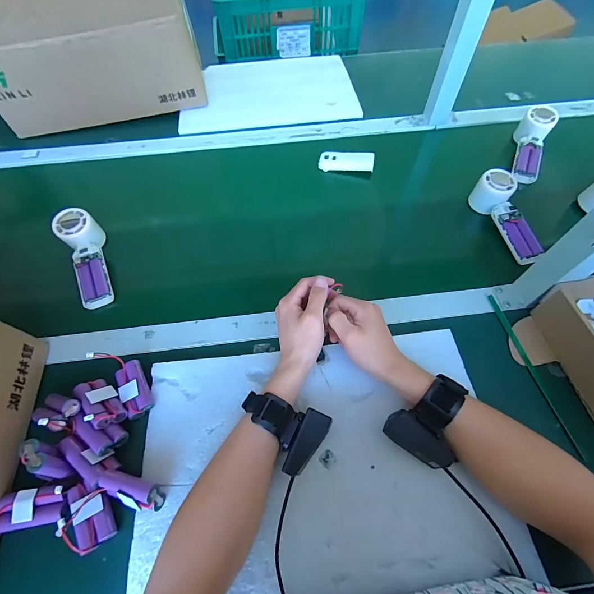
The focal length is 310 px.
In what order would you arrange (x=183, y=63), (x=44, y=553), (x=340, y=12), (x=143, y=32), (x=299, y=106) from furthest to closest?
(x=340, y=12) → (x=299, y=106) → (x=183, y=63) → (x=143, y=32) → (x=44, y=553)

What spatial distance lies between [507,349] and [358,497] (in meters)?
0.279

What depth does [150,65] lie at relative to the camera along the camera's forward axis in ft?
2.027

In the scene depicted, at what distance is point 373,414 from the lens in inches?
15.21

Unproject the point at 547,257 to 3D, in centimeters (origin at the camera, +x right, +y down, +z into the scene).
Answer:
(32.9, -5.1, 41.4)

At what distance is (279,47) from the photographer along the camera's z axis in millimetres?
1020

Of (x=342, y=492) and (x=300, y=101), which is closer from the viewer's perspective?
(x=342, y=492)

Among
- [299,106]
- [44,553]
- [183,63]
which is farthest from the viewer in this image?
[299,106]

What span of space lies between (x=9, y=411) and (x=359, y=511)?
1.330ft

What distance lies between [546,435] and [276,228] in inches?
21.77

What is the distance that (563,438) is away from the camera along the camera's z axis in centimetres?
37.6

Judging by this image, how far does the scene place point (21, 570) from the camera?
0.322 meters

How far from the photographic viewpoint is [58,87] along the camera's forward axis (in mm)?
619

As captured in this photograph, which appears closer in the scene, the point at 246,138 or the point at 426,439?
the point at 426,439

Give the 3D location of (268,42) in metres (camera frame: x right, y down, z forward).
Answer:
(-0.092, -0.814, 1.009)

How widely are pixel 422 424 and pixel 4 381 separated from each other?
47.2cm

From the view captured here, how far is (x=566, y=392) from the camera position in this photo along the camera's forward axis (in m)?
0.400

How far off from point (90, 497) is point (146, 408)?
0.324 feet

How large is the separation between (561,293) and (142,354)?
543 mm

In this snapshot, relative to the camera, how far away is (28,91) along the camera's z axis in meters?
0.611

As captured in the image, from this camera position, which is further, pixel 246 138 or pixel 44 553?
pixel 246 138

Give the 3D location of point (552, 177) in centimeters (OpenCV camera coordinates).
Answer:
(76.4, -35.7, 94.3)

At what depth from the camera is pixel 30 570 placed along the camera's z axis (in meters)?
0.321
